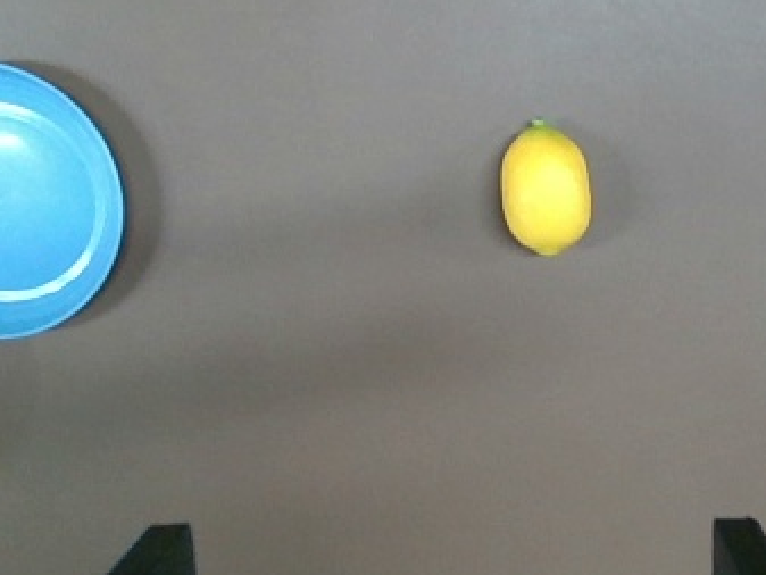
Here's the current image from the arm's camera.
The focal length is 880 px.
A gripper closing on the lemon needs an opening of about 5.8 centimetres.
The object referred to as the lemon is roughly 8.8 centimetres long.
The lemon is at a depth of 56.5 centimetres.
